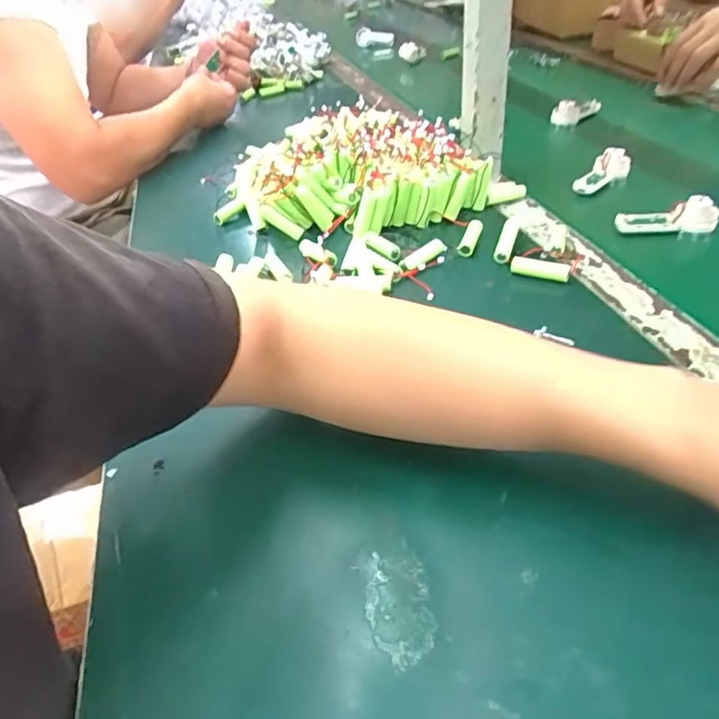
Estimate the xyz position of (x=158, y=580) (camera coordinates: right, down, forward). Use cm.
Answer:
(-11.1, 12.2, 31.1)

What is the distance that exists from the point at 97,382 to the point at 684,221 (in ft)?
1.852

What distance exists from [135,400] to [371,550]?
14.7cm

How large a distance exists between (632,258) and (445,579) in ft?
1.554

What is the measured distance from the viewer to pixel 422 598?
0.285 metres

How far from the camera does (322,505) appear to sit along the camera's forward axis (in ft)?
1.117

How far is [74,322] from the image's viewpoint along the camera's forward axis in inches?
8.85

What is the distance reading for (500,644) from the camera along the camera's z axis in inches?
10.36

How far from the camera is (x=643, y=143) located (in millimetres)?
892

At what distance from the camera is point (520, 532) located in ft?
1.018

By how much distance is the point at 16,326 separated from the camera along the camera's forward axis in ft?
0.678

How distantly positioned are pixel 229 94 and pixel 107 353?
2.728 feet

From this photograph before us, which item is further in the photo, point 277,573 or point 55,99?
point 55,99

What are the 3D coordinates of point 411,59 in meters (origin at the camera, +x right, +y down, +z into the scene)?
(0.116, -0.667, 1.289)

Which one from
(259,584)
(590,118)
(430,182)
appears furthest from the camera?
(590,118)

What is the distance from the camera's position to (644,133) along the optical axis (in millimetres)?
906

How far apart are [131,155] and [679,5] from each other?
49.72 inches

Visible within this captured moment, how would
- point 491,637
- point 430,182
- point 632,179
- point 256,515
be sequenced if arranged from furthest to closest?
1. point 632,179
2. point 430,182
3. point 256,515
4. point 491,637

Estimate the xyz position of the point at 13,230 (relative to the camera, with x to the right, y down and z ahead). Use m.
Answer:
(-0.128, -0.048, 0.214)

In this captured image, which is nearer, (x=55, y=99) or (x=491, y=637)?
(x=491, y=637)

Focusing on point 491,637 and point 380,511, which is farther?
point 380,511

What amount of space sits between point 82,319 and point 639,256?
0.575 m

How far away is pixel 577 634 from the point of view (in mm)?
264
